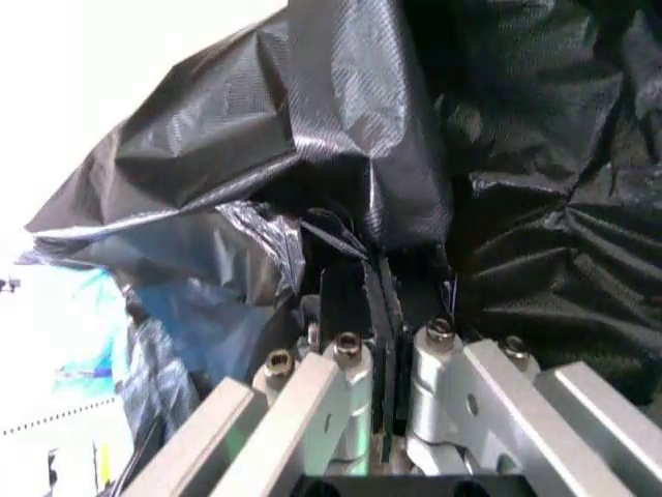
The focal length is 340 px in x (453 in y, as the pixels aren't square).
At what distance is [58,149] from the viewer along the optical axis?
47.0cm
